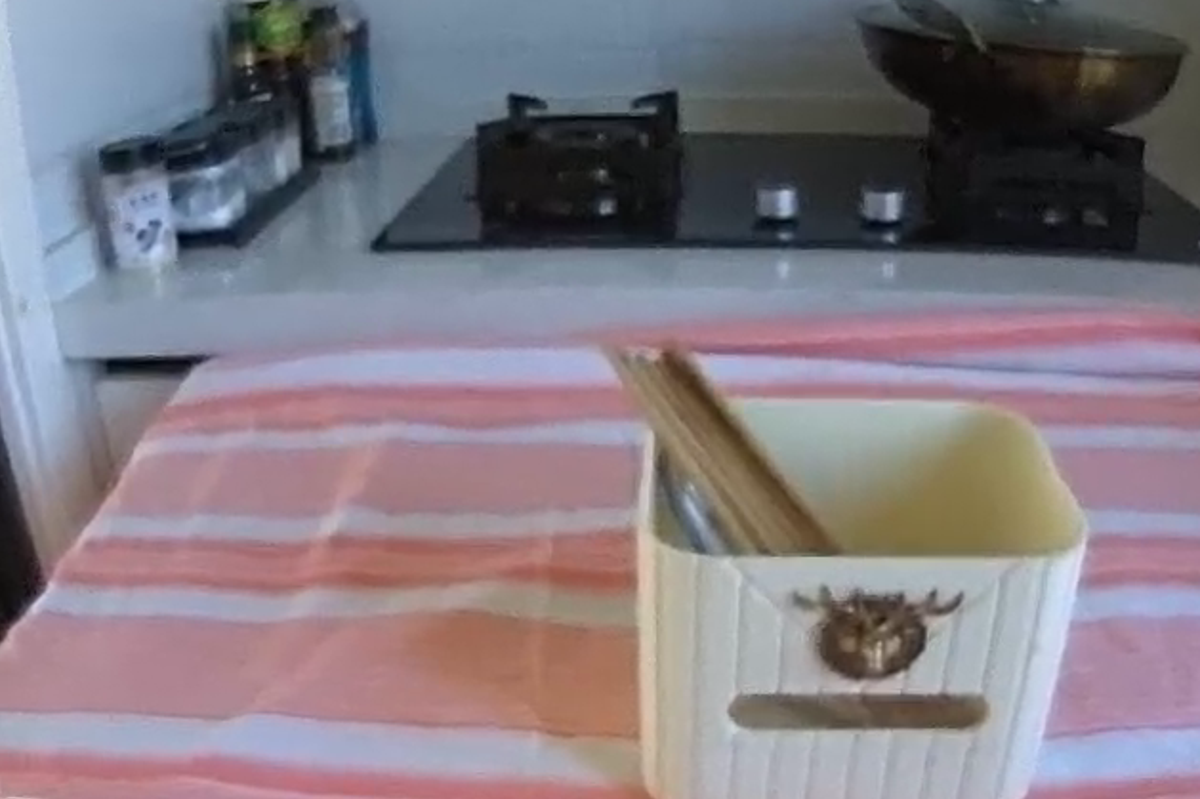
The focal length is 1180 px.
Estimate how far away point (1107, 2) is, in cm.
120.6
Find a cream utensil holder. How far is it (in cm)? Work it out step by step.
Position in the image: (878, 683)
Edge pixels: (640, 610), (1071, 610)
Size in the image = 1071 − 640 = 431 px
Real size ≈ 15.4 cm
Depth = focal length × real size ÷ size in the image = 1180 × 15.4 ÷ 431 = 42.2 cm
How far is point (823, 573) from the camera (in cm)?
38.9
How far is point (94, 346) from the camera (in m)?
0.902
